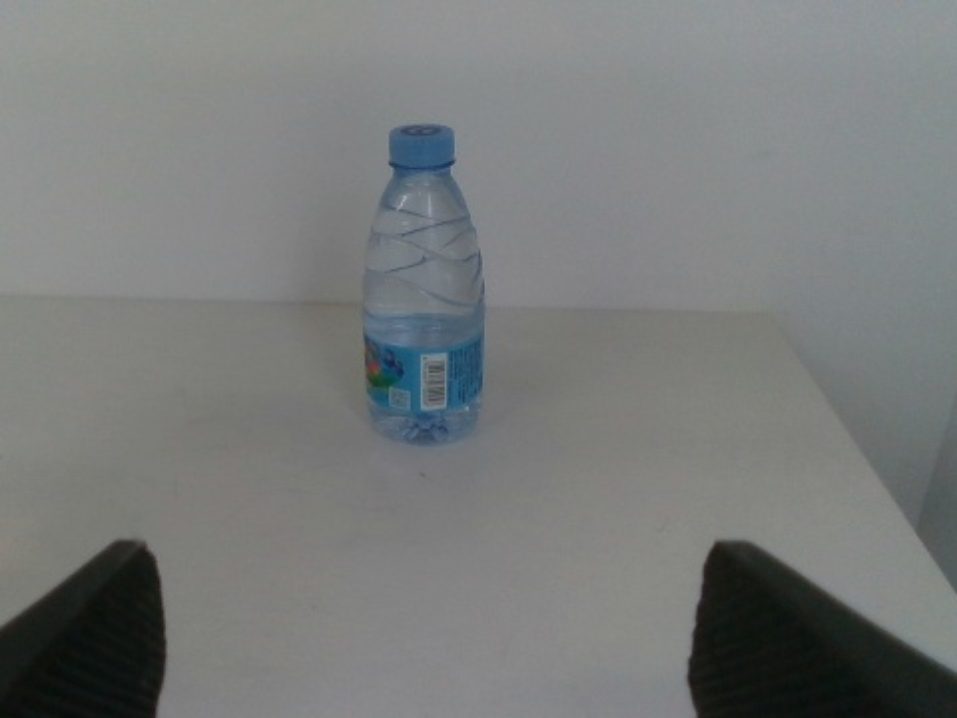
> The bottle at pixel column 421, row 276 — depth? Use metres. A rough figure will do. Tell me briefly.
About 0.45 m.
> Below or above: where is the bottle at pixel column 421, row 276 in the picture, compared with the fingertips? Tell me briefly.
In the picture, the bottle at pixel column 421, row 276 is above the fingertips.
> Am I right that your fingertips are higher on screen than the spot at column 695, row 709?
Yes.
